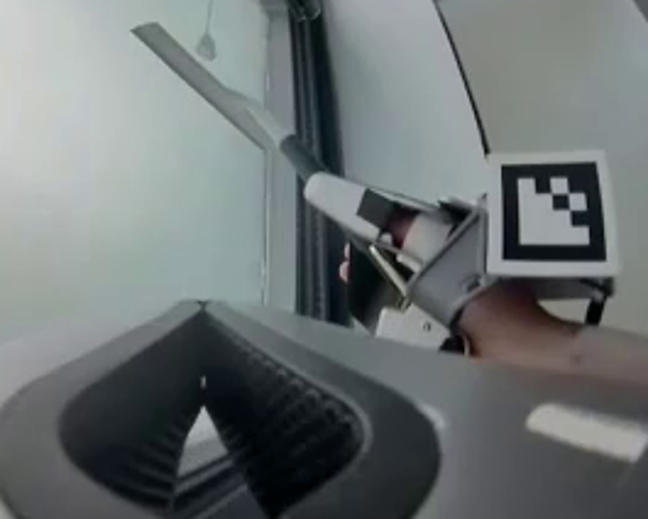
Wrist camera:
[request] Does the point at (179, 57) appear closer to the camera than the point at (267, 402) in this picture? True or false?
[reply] false
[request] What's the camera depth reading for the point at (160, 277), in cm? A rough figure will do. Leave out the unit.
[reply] 31
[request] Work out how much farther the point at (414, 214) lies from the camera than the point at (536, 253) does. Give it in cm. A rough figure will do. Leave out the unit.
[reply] 4
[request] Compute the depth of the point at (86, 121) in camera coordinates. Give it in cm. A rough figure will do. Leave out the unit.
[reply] 22
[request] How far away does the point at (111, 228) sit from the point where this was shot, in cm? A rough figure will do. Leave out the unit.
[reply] 25
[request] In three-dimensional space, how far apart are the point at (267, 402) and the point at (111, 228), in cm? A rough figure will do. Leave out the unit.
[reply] 22
